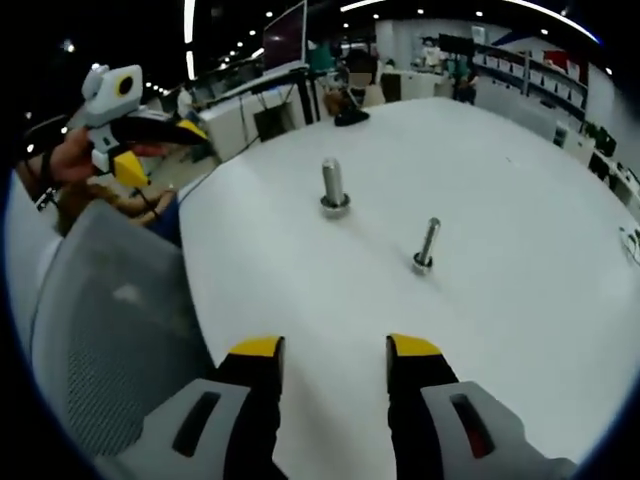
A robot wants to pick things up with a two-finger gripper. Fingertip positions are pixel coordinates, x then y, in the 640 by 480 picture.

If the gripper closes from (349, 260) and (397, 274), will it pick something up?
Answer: No

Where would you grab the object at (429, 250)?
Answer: [[395, 248], [457, 247]]

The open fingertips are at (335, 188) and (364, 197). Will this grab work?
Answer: No

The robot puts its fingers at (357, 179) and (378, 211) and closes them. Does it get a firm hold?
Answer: No

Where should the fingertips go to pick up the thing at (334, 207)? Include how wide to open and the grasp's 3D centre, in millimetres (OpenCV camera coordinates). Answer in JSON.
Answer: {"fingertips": [[314, 199], [349, 173]], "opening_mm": 63, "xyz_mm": [7, -67, 232]}

